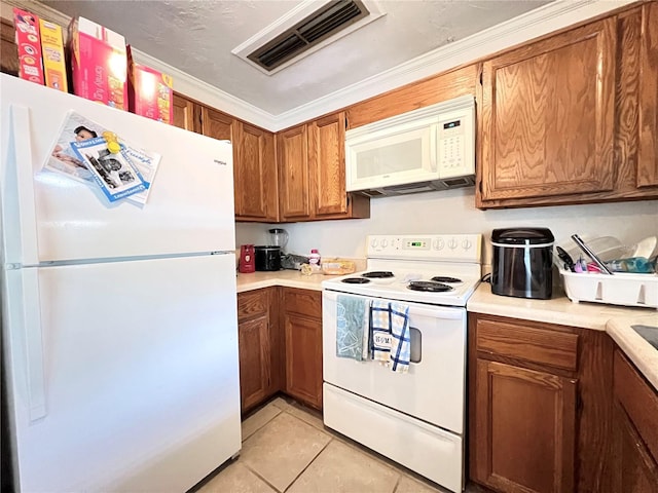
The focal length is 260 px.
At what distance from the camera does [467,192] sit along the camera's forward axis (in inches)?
67.2

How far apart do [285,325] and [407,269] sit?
97cm

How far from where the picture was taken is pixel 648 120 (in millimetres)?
1043

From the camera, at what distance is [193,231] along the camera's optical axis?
117cm

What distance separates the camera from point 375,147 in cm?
172

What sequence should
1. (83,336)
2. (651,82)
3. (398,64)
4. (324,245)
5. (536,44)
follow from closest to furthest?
(83,336), (651,82), (536,44), (398,64), (324,245)

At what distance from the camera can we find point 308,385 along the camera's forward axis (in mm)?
1774

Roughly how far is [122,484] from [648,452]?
1.67 m

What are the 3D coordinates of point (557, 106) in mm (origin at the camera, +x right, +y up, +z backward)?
(1062, 652, -1206)

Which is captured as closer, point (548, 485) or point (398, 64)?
point (548, 485)

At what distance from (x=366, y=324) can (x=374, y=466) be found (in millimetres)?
771

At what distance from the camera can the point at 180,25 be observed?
4.66 feet

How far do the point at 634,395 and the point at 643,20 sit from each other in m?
1.43

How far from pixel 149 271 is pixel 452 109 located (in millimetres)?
1682

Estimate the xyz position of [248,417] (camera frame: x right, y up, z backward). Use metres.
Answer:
(-0.55, -1.16, -1.76)

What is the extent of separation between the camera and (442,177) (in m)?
1.48

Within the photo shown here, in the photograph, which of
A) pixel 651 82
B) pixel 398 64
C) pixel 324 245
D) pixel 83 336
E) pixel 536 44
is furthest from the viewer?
pixel 324 245

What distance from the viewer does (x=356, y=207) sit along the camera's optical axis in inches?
78.4

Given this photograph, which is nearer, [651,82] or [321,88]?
[651,82]

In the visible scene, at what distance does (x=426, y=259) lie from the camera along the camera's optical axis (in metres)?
1.78

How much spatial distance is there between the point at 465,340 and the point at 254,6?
6.28 ft

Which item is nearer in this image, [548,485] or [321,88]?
[548,485]

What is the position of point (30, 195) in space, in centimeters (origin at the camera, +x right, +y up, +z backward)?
(-87, 15, -76)
